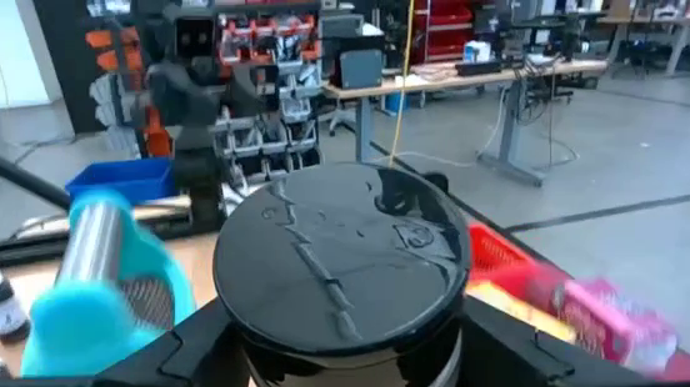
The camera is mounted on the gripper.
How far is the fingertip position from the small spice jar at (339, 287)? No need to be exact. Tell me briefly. Estimated at 2 inches.
